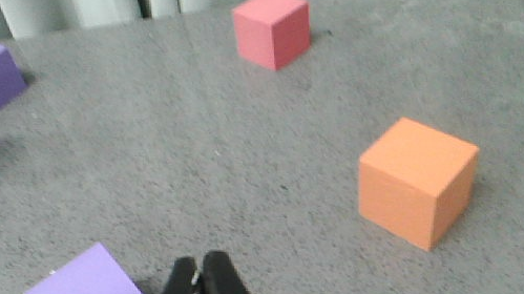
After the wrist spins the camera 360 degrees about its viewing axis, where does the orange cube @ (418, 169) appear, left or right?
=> Right
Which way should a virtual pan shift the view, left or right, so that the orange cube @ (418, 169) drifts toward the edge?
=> Left
